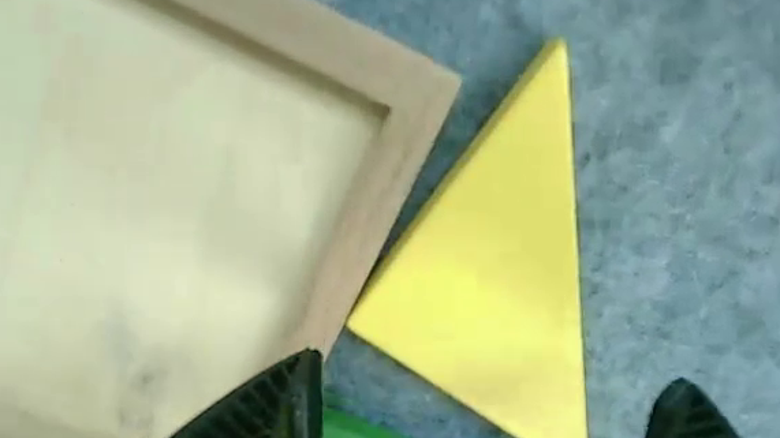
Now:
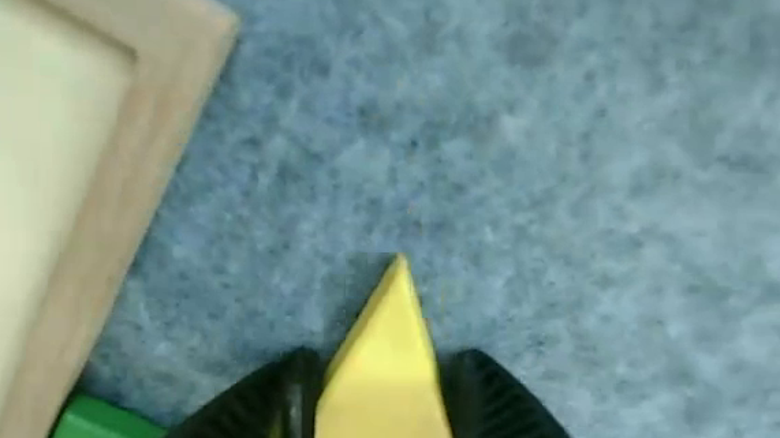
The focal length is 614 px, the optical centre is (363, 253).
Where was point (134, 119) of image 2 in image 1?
[384, 162]
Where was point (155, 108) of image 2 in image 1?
[400, 151]
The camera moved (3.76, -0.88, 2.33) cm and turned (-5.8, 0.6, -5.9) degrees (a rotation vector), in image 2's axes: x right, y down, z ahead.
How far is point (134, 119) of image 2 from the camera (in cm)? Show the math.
Same point in image 1: (384, 162)
Lens distortion: small
Corrected for the turn = (384, 162) rotated by (5.8, -0.6, 5.9) degrees = (391, 100)
Shift in x = 391 - 134 = 257 px
Pixels from centre = 391 - 363 = 28 px
Depth = (focal length * move right - pixels from centre * move ahead) / shift = (614 * 3.76 - 28 * 2.33) / 257 = (2308.64 - 65.24) / 257 = 2243.4 / 257 = 8.7 cm
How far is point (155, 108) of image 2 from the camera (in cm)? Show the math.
Same point in image 1: (400, 151)
Lens distortion: small
Corrected for the turn = (400, 151) rotated by (5.8, -0.6, 5.9) degrees = (408, 90)
Shift in x = 408 - 155 = 253 px
Pixels from centre = 408 - 363 = 45 px
Depth = (focal length * move right - pixels from centre * move ahead) / shift = (614 * 3.76 - 45 * 2.33) / 253 = (2308.64 - 104.85) / 253 = 2203.79 / 253 = 8.7 cm
